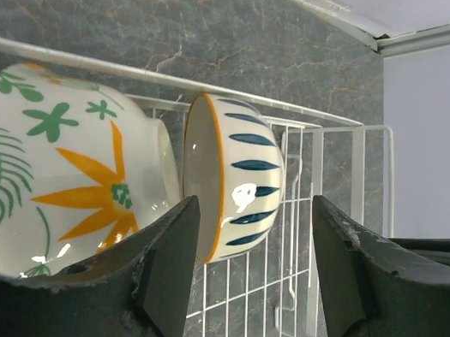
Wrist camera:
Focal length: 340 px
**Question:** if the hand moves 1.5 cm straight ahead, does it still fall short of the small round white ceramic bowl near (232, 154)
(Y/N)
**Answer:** Y

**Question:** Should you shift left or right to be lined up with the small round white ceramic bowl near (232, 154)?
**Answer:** Pretty sure it's left.

